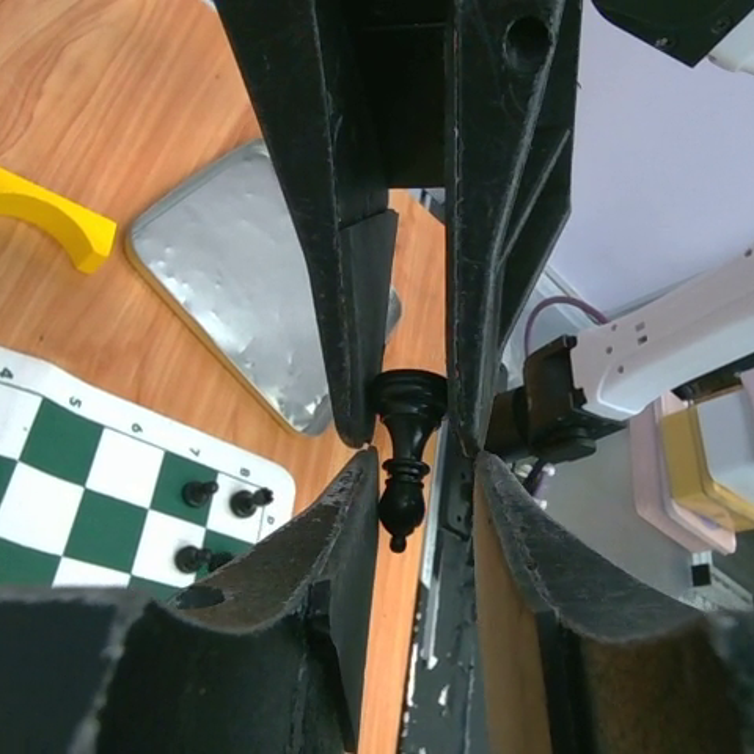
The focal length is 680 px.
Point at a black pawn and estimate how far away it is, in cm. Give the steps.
Pixel: (409, 391)
Edges: (407, 369), (416, 526)
Span in the image = sqrt((416 - 407)^2 + (526 - 369)^2) = 157 px
Physical span: about 3.3 cm
Depth = focal length * physical span / span in the image = 680 * 3.3 / 157 = 14.3 cm
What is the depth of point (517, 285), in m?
0.169
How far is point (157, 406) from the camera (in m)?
0.406
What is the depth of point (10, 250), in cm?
36.7
